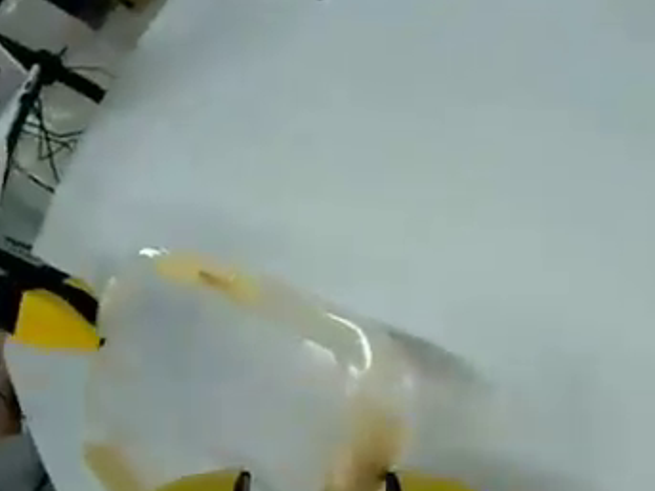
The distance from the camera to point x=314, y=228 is 24 cm.
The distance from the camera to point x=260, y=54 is 36 cm.
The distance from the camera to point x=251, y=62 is 37 cm.
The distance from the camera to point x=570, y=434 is 13 cm.
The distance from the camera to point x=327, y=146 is 26 cm.
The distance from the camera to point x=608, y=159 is 16 cm.
